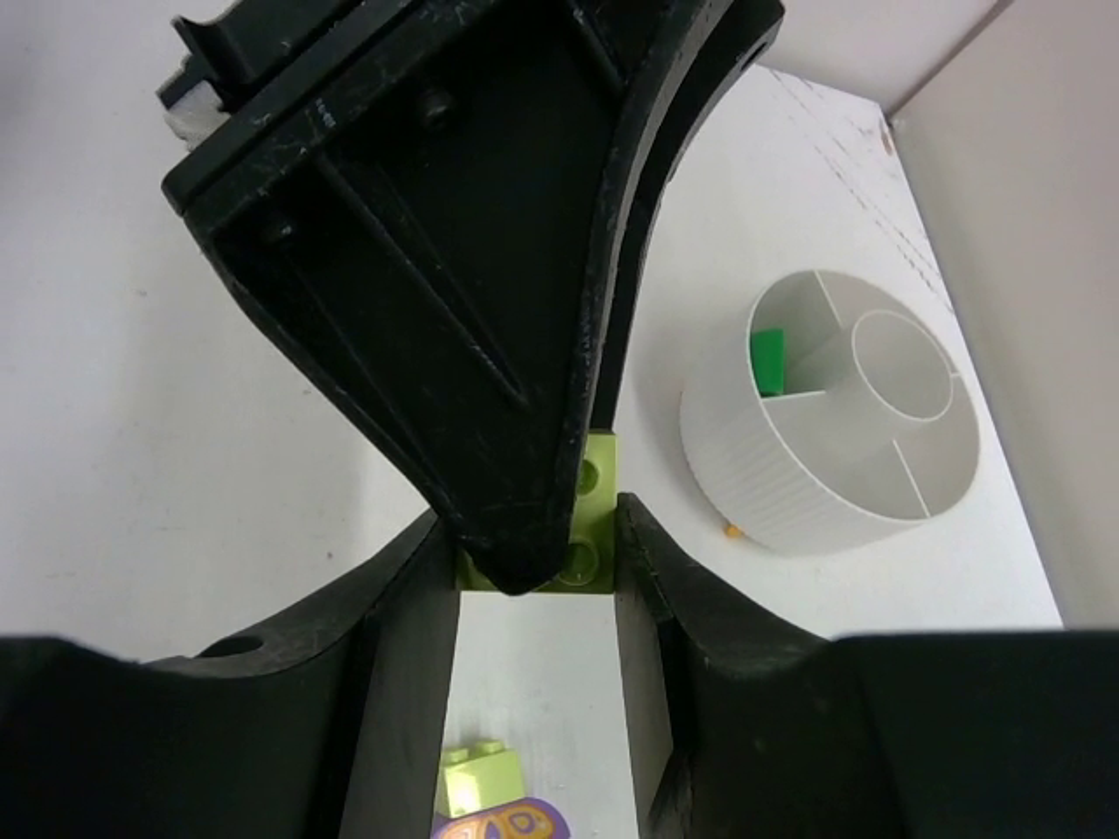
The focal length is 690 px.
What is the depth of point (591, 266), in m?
0.100
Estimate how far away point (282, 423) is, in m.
0.343
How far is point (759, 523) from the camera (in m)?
0.371
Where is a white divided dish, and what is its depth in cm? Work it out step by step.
Position in the image: (836, 464)
Edge pixels: (734, 523), (927, 330)
Span in pixels = √((927 - 734)² + (523 - 330)²) = 273 px
Real span ≈ 14.2 cm
Depth = focal length · real span / span in pixels = 690 · 14.2 / 273 = 35.9 cm
